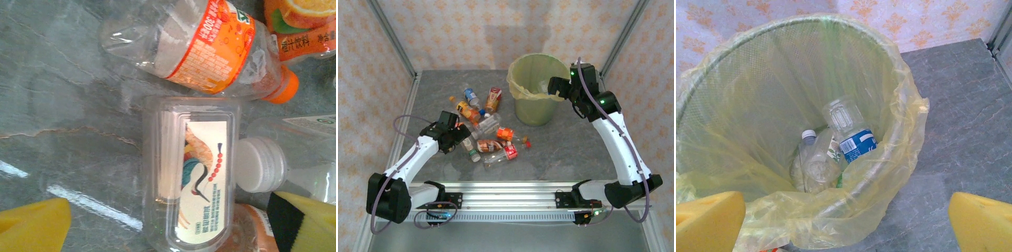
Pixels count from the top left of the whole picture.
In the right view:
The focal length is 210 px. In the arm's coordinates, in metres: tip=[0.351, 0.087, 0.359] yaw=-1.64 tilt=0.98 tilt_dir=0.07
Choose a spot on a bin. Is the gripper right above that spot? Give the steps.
Bin: at (754, 78)
Where the gripper would land: (866, 216)
Gap right in the image ≈ -0.169 m
Gap up in the image ≈ 0.204 m
Image right, in the arm's axes = (cos(yaw), sin(yaw)) = (cos(-1.64), sin(-1.64)) = (-0.069, -0.998)
Image up, in the arm's axes = (-sin(yaw), cos(yaw)) = (0.998, -0.069)
Move = gap right * image right + gap up * image up = -0.169 * (-0.069, -0.998) + 0.204 * (0.998, -0.069) = (0.215, 0.155) m
Goal = tip + move = (0.351, 0.087) + (0.215, 0.155) = (0.566, 0.242) m
Distance to move = sqrt(0.215^2 + 0.155^2) = 0.265 m
Lined up (within 0.02 m)? 0.265 >= 0.02, so no
